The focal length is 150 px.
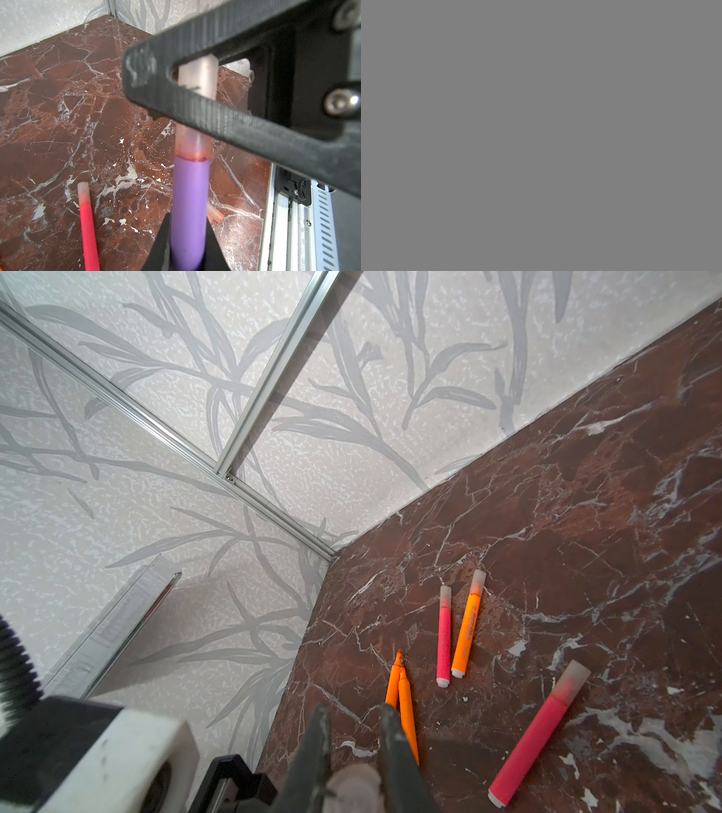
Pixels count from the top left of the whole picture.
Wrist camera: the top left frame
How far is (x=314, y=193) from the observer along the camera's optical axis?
0.309m

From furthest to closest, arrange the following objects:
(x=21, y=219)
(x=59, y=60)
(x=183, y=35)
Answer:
1. (x=59, y=60)
2. (x=21, y=219)
3. (x=183, y=35)

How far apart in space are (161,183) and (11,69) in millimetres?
453

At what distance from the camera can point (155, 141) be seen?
0.331 metres

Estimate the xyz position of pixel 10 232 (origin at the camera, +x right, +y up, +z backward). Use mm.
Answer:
(-237, -126, -222)

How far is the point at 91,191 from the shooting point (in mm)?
262

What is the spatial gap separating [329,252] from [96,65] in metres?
0.647

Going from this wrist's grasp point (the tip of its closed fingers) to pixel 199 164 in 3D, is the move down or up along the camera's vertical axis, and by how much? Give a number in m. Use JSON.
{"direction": "up", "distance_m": 0.040}

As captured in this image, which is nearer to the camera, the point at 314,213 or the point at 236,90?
the point at 314,213

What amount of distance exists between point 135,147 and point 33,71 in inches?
13.01

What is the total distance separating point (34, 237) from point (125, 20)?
75.3 cm

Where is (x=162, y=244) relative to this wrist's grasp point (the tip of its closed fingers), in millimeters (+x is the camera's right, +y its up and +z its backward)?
(-10, 8, 30)

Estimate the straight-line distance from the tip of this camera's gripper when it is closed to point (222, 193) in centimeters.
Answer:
21.5

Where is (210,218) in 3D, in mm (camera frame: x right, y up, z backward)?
(52, -133, -260)

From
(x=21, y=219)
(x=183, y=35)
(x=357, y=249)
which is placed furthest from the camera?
(x=357, y=249)

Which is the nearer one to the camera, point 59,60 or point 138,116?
point 138,116

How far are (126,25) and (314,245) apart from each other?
0.786 metres

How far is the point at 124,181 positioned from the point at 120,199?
0.095ft

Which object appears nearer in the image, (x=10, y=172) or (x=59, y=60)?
(x=10, y=172)

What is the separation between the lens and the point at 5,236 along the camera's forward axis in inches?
8.61

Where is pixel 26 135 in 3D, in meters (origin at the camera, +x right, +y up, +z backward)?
(-0.292, 0.000, -0.301)

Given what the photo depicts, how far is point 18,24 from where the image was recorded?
43.9 cm

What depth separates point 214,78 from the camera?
5.2 centimetres

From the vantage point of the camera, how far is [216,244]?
6.3 centimetres

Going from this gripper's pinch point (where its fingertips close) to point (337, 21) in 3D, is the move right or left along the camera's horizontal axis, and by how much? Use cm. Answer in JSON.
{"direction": "right", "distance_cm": 4.1}

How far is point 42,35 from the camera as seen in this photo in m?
0.490

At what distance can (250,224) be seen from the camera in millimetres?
265
